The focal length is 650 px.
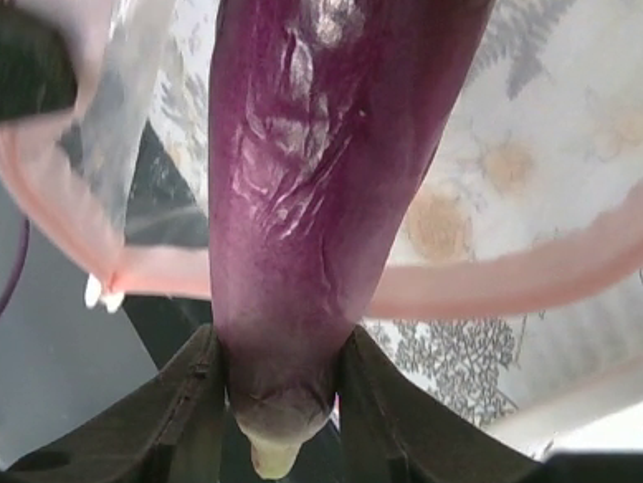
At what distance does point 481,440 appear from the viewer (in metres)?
0.081

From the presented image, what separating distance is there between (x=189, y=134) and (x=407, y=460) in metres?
0.302

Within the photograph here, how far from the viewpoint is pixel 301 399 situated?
128 millimetres

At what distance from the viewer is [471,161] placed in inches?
9.82

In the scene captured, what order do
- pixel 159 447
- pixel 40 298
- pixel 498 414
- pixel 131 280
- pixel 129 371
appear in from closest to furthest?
1. pixel 159 447
2. pixel 131 280
3. pixel 498 414
4. pixel 129 371
5. pixel 40 298

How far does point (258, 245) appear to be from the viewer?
10.7 centimetres

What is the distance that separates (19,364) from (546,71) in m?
0.535

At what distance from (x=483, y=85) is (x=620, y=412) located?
12.5cm

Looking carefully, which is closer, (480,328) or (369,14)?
(369,14)

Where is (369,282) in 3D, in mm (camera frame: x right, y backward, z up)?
(8, -116, -7)

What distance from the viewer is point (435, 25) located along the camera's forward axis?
0.287 ft

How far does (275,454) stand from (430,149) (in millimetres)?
77

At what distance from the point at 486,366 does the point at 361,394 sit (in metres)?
0.179

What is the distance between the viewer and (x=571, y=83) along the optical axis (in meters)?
0.220

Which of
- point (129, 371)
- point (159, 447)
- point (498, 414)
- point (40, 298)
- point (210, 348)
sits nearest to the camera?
point (159, 447)

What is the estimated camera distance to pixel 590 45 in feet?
0.701

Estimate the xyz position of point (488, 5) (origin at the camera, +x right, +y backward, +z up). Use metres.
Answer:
(0.023, -0.090, 0.032)

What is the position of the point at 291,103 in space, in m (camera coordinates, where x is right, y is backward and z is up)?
(-0.004, -0.093, 0.020)

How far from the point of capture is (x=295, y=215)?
0.102 meters

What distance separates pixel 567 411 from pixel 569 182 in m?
0.082

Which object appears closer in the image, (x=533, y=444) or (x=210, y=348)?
(x=210, y=348)

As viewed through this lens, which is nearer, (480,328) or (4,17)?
(4,17)

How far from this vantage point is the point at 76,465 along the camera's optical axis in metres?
0.067
